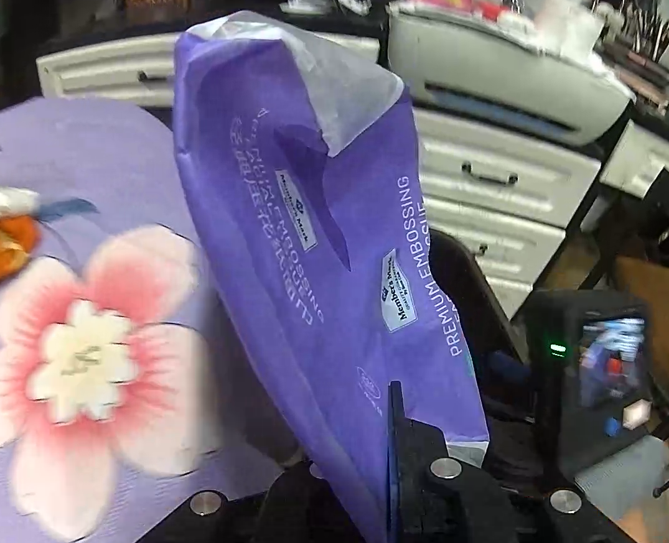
Q: I'm wondering how far the surface at (x=620, y=175) is from the surface at (x=103, y=229). Answer in millimeters.
A: 823 mm
Q: Checking: how far is the surface at (x=582, y=518) from my camera right now (millimeters)?
A: 52 mm
Q: Figure out whether the surface at (x=565, y=277) or the surface at (x=541, y=329) is nearer the camera.
A: The surface at (x=541, y=329)
Q: What's the camera depth reading for the surface at (x=620, y=175) (millimeters)?
A: 591 mm
Q: How far away does the surface at (x=129, y=542) sit from the point where this was shot (millimeters)?
A: 98 mm
Q: Need to know the nearer one: the surface at (x=636, y=176) or the surface at (x=103, y=229).
A: The surface at (x=103, y=229)
